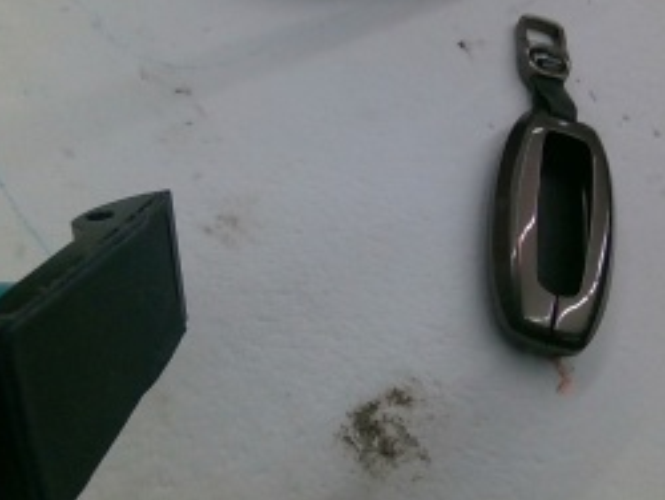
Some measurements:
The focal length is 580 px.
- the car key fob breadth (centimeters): 3.9
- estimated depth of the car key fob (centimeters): 18.7
